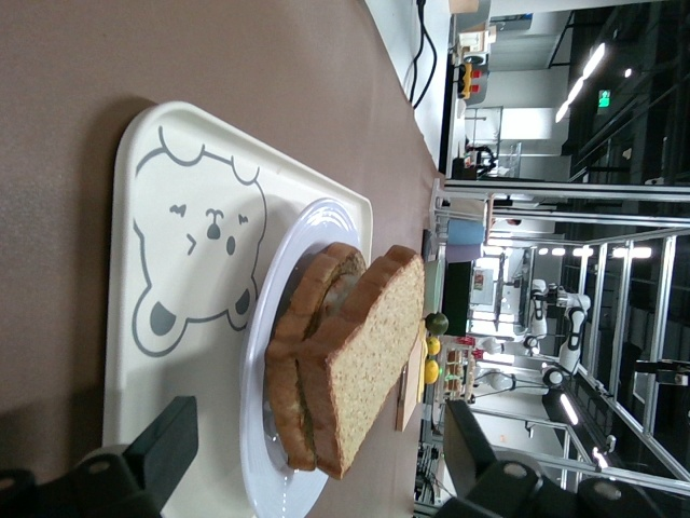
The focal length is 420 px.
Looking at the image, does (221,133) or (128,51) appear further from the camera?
(221,133)

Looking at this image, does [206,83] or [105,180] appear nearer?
[105,180]

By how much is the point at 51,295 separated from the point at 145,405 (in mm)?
67

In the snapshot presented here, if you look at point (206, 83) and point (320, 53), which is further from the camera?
point (320, 53)

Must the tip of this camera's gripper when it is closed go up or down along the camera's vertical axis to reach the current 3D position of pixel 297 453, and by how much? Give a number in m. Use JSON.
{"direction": "down", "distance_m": 0.060}

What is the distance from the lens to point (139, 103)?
0.169 metres

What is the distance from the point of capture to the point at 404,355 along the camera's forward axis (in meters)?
0.327

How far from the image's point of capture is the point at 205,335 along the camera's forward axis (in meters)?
0.220

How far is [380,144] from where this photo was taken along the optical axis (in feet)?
1.869

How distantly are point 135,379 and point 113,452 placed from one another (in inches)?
2.63

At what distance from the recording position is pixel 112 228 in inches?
6.22

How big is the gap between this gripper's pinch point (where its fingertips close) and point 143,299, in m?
0.091

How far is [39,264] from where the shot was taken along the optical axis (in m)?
0.135

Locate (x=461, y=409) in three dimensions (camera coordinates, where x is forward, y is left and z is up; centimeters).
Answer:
(14.0, -3.8, -4.9)

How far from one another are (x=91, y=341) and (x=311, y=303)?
0.405 feet

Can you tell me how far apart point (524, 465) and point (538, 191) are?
4.492 feet

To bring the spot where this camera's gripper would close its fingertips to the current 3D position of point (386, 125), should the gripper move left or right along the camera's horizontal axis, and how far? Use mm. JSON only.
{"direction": "right", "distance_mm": 65}

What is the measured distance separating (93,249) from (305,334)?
0.116 metres

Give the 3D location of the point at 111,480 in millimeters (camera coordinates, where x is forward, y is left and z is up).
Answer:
(101, 58, -53)

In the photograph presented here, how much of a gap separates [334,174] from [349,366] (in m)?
0.223

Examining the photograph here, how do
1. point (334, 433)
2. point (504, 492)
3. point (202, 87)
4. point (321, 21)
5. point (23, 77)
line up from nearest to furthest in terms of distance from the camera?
point (504, 492), point (23, 77), point (202, 87), point (334, 433), point (321, 21)

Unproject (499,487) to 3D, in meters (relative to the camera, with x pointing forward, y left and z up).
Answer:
(0.100, -0.037, -0.054)

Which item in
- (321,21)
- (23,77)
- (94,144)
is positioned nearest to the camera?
(23,77)

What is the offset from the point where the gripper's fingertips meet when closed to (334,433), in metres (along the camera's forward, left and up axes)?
(0.078, -0.002, -0.036)

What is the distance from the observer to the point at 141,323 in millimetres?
177

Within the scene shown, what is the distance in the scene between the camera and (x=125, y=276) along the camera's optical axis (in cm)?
16.2

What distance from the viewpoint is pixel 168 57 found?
0.598 ft
